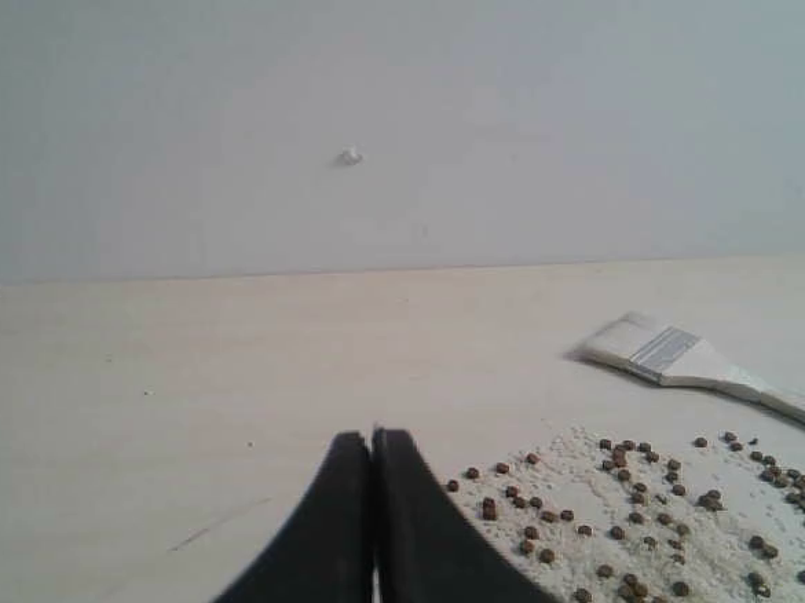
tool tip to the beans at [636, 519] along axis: 23.5 cm
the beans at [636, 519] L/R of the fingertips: Right
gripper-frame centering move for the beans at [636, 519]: Right by 16.2 cm; down by 19.4 cm
